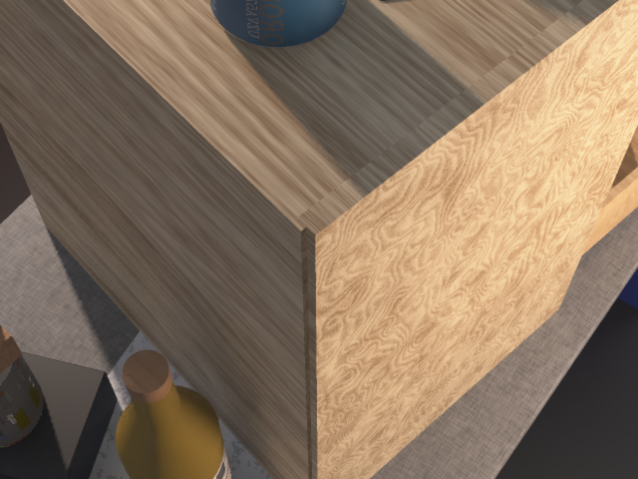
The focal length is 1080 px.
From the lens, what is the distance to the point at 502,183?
2.155 ft

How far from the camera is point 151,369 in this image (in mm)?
688

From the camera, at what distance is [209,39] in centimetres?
57.1

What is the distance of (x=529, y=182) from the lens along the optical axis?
27.34 inches

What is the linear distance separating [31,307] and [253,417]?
0.303 metres

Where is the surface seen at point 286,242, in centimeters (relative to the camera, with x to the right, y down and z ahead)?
(-1.6, 0.2, 53.8)

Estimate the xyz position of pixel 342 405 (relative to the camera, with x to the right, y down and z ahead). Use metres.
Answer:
(0.016, 0.114, 0.741)

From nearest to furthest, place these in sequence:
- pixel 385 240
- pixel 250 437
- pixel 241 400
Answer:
pixel 385 240 → pixel 241 400 → pixel 250 437

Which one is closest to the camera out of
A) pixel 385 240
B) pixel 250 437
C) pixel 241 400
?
pixel 385 240

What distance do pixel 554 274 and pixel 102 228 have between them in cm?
38.4

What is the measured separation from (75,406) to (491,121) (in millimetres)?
506

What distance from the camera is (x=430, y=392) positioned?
0.901m

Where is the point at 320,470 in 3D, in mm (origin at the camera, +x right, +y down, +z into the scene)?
(1, 175, 820)

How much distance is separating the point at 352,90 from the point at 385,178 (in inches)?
2.21

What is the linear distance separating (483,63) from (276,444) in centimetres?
40.6

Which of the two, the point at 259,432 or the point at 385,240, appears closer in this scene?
the point at 385,240

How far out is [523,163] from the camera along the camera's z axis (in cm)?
65.9

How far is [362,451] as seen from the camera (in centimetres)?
87.4

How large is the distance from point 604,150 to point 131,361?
1.186 ft

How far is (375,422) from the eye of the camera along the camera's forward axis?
839 mm

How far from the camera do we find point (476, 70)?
22.05 inches

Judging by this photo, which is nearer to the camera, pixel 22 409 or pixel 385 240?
pixel 385 240
